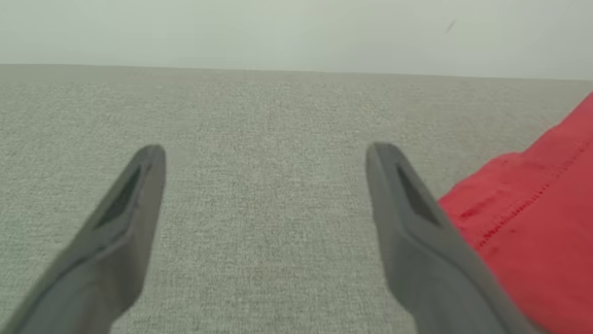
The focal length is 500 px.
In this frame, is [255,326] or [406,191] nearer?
[406,191]

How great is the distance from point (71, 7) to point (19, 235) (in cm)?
40.5

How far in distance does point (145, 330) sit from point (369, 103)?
249 millimetres

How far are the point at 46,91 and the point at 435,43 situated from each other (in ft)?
1.495

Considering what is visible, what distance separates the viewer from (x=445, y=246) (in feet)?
0.263

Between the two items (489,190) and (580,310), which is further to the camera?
(489,190)

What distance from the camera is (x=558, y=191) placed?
0.254m

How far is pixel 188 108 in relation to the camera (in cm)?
36.1

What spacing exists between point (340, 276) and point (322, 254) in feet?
0.051

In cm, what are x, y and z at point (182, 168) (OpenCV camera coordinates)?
(-6.9, 0.1, 29.9)

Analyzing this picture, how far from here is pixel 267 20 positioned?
1.939ft

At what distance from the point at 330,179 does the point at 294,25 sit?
0.349 meters

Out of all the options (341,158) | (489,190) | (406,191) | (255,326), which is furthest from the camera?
(341,158)

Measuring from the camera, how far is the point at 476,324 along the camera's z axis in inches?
2.73

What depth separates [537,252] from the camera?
23.7 centimetres

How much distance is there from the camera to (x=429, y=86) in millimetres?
441

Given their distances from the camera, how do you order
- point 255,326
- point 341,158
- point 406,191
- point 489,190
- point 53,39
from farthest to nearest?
point 53,39
point 341,158
point 489,190
point 255,326
point 406,191

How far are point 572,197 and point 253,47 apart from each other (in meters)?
0.435

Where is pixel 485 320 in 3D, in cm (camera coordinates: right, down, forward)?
(2.5, 2.0, 6.9)

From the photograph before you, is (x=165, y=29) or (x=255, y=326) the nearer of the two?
(x=255, y=326)

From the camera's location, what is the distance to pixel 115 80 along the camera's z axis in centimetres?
39.9

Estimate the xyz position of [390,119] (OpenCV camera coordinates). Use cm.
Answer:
(6.8, -3.5, 36.9)

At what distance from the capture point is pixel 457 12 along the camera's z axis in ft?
2.000
